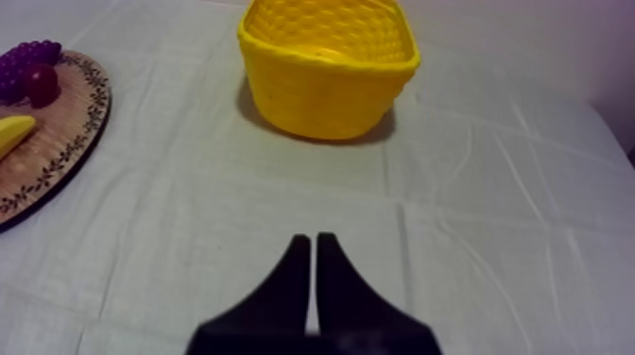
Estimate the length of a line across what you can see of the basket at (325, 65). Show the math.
True size ≈ 16.0 cm
Opposite edges: (246, 70), (416, 70)
Apparent size = 416 - 246 = 170 px
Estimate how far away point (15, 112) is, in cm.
31.7
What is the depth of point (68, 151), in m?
0.292
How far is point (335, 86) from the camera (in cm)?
31.9
